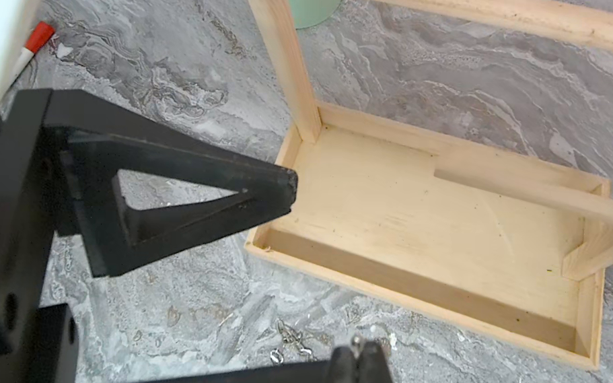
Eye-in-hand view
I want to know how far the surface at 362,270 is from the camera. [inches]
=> Approximately 17.2 inches
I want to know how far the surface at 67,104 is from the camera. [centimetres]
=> Approximately 13.9 centimetres
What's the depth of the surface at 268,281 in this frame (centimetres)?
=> Approximately 45.3 centimetres
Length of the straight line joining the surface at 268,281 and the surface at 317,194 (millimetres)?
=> Approximately 90 millimetres
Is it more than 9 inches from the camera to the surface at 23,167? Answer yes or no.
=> No
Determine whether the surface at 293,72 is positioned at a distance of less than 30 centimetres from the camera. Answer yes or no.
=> No
